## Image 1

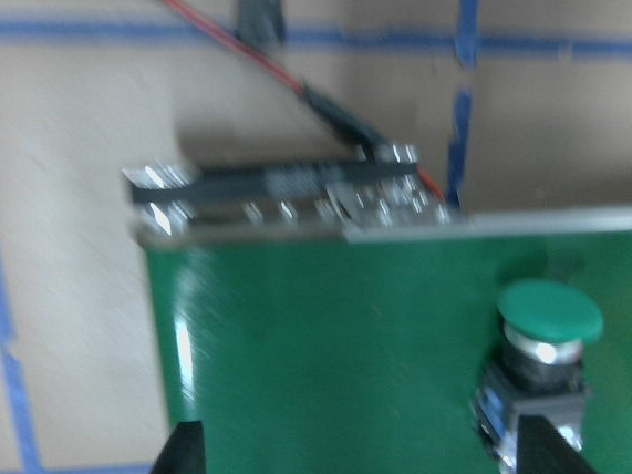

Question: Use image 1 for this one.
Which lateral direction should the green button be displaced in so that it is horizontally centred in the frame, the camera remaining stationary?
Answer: left

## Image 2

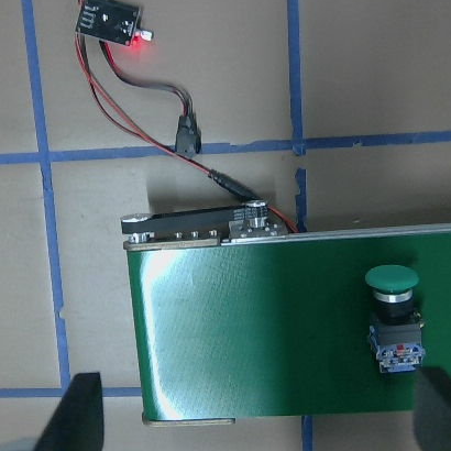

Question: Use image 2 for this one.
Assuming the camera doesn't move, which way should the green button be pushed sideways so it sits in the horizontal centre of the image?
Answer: left

